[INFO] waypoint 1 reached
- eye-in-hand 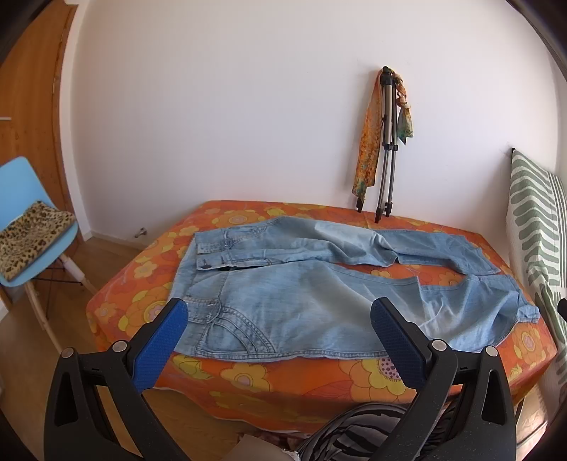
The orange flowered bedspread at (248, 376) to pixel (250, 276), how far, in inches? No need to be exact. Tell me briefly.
roughly 8 in
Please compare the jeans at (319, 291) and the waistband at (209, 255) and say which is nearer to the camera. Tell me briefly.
The closer one is the jeans.
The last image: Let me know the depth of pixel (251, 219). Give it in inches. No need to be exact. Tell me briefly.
Looks like 27 in.
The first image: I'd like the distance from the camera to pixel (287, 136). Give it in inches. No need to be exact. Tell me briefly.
Its depth is about 27 in.
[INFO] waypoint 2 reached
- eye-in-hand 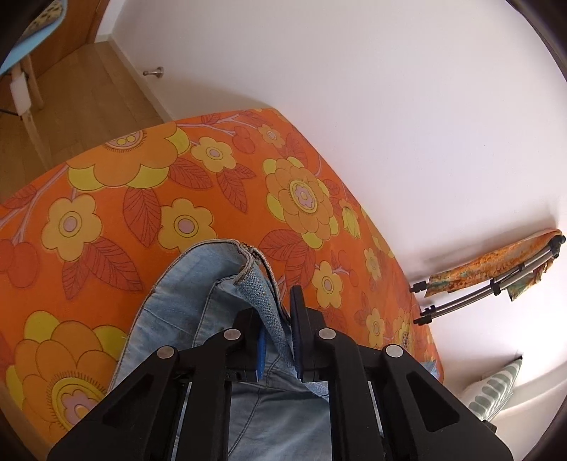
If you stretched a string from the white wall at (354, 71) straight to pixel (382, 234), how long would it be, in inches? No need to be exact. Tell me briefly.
Around 15 in.
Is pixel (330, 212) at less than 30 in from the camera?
yes
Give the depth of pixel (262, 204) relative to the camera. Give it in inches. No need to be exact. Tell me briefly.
It's 11 in away.
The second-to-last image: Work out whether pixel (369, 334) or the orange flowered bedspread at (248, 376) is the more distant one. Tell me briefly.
Farther: pixel (369, 334)
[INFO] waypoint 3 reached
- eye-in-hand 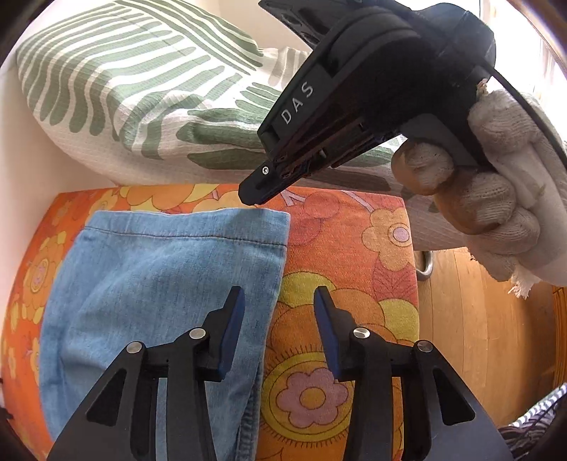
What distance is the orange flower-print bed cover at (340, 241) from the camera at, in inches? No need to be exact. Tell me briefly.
Depth: 7 in.
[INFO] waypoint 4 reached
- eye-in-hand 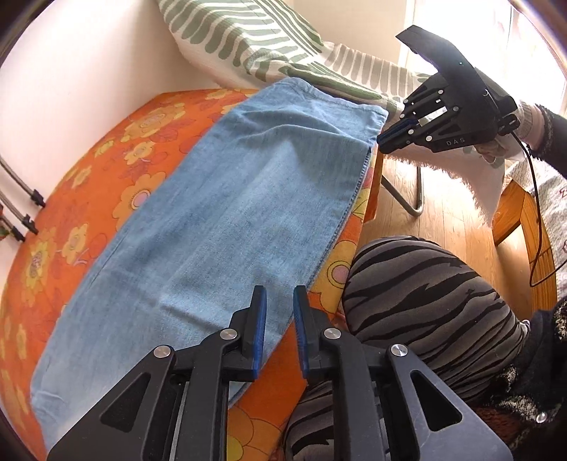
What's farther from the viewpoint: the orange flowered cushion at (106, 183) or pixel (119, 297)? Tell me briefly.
The more distant is the orange flowered cushion at (106, 183).
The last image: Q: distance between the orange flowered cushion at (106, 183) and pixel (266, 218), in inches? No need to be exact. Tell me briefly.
Looks like 12 in.
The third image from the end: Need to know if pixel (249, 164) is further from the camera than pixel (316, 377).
yes
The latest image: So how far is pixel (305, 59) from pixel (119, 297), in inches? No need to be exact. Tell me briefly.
They're about 31 in apart.
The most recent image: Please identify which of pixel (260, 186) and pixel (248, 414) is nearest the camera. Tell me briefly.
Pixel (248, 414) is closer to the camera.
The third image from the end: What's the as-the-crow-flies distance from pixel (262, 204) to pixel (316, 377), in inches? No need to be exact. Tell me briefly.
About 10 in.
